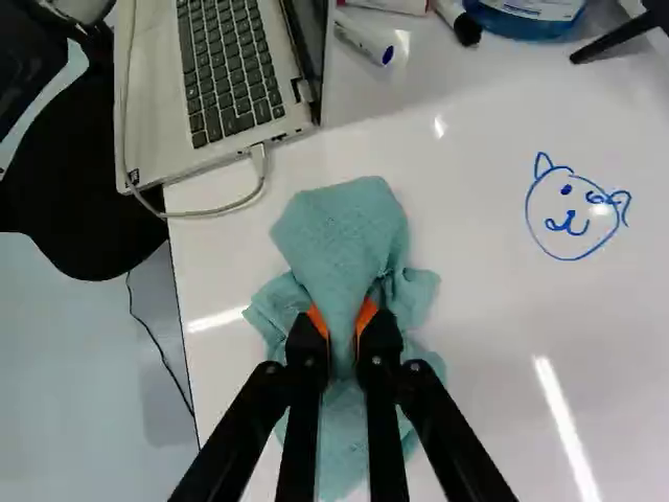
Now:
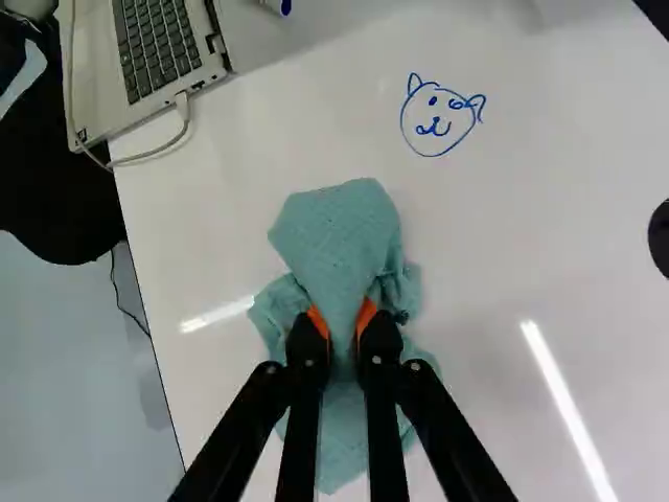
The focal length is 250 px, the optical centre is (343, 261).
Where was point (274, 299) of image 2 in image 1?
moved
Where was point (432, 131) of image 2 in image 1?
[565, 228]
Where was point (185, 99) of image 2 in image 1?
[262, 153]
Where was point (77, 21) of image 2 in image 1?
[136, 39]
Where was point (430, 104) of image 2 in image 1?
[562, 192]
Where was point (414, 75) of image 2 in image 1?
[543, 155]
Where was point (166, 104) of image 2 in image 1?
[239, 154]
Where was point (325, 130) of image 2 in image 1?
[430, 209]
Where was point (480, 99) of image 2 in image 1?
[624, 197]
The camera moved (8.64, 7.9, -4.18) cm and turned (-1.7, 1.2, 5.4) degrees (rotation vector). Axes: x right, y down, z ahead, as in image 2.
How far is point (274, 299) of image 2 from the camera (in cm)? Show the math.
In image 1: it moved, so can't triangulate
Depth ~ 17.6 cm
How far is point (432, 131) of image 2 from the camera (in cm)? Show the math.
In image 1: (565, 228)
Lens distortion: small
Corrected for the turn = (565, 228) rotated by (1.7, -1.2, -5.4) degrees = (553, 201)
Parallax in x = 553 - 432 = 121 px
Pixels from centre = 553 - 343 = 210 px
Depth = (focal length * move right - pixels from centre * move ahead) / parallax = (250 * 8.64 - 210 * (-4.18)) / 121 = (2160 - (-877.8)) / 121 = 3037.8 / 121 = 25.1 cm
